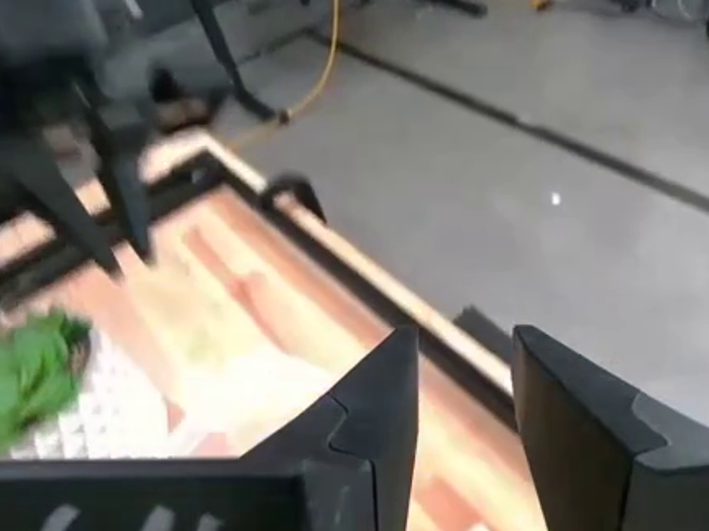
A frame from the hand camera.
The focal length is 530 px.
From the camera, the spot at pixel (x=212, y=181) is more distant than the spot at pixel (x=132, y=97) by 1.6 ft.
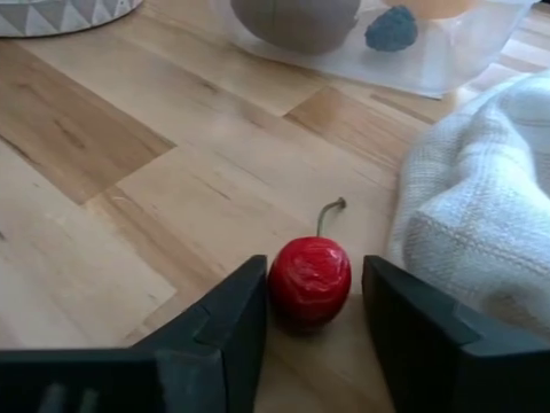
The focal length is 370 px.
From the camera, the spot at pixel (x=371, y=60) is more distant than the spot at pixel (x=379, y=332) by 0.3 ft.
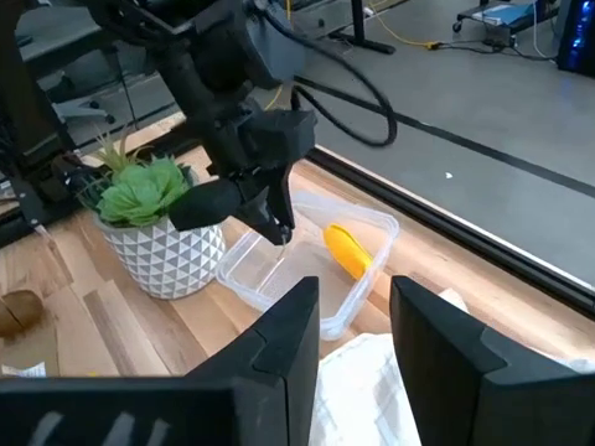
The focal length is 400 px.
From the camera, the spot at pixel (x=315, y=289) is more distant than the spot at pixel (x=196, y=406) by 0.2 ft.
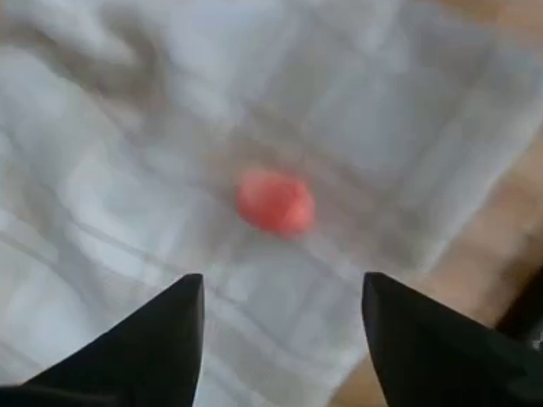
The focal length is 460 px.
From the camera, the spot at pixel (x=77, y=239) is more distant than the spot at pixel (x=410, y=319) by 0.3 ft.
